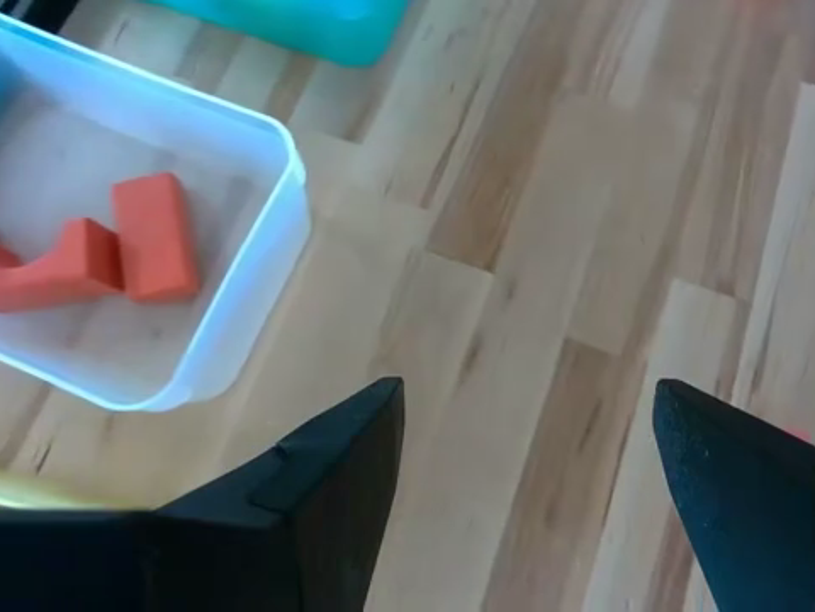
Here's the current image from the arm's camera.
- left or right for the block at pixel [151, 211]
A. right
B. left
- B
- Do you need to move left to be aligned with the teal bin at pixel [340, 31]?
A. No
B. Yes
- B
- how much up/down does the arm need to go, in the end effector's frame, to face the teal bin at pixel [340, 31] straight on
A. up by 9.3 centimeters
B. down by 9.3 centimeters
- A
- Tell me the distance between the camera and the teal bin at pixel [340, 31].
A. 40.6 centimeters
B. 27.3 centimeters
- B
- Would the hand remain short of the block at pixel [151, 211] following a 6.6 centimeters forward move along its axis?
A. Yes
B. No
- A
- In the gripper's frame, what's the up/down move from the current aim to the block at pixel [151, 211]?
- up by 1.1 centimeters
